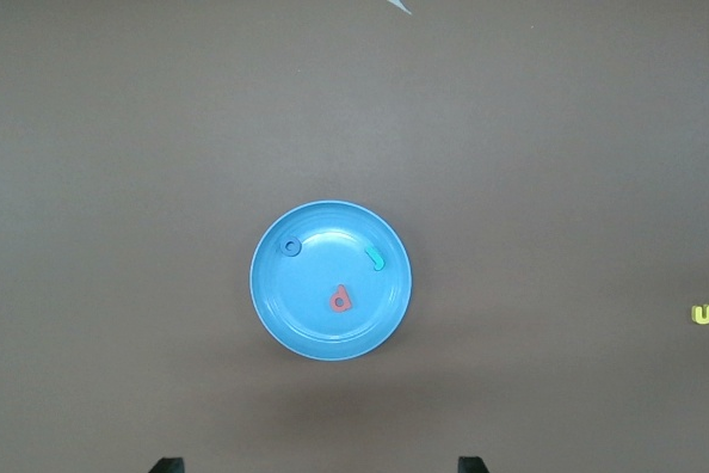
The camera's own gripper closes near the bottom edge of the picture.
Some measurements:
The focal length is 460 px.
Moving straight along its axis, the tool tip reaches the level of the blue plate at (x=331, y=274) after 42.6 centimetres.
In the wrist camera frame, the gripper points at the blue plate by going up.
